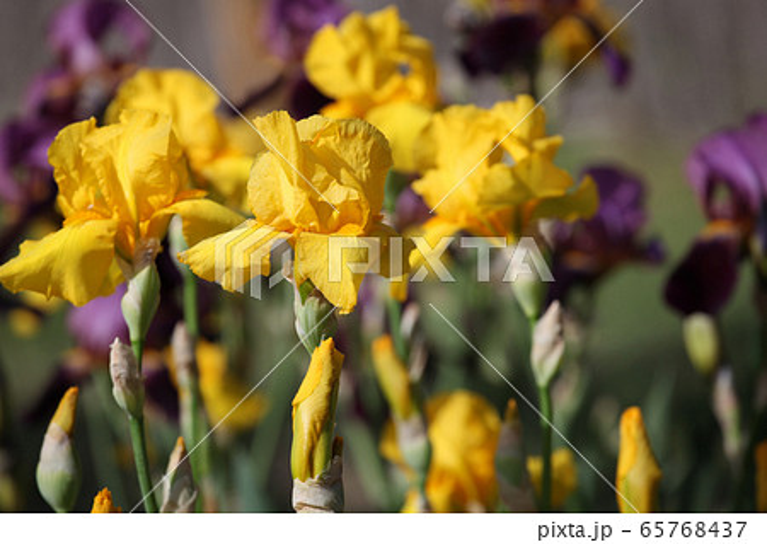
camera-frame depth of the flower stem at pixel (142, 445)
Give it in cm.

55.6cm

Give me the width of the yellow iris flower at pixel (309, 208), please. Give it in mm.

88mm

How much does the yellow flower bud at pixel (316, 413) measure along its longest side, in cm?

5.8cm

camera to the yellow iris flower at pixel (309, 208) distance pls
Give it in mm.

528mm

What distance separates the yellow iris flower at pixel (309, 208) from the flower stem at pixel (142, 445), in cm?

13.0cm

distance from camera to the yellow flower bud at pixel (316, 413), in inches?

20.2in

